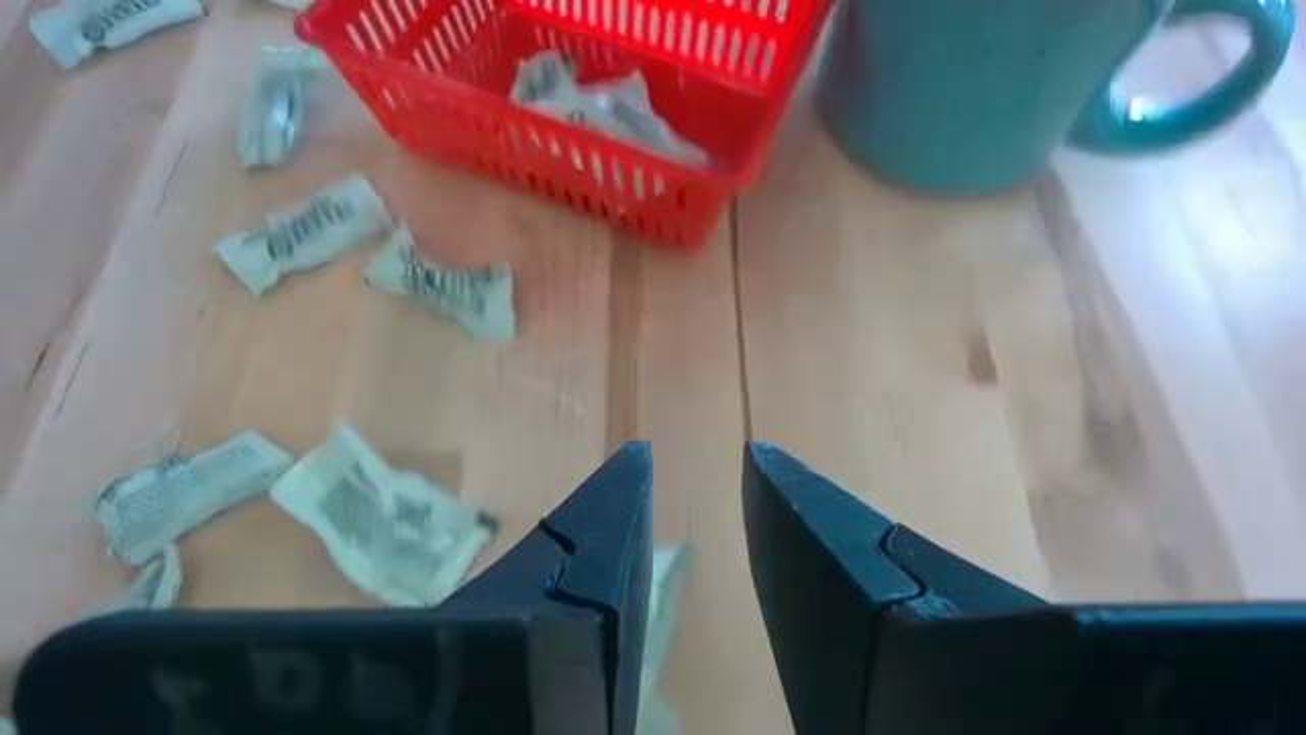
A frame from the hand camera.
> Would a small pan to the right move the packet at <315, 231> closer to the edge of the picture?
Yes
> If the frame were rotated by two half-turns, where would the teal mug at <964, 82> sit relative to the packet at <315, 231>, right or left?
Right
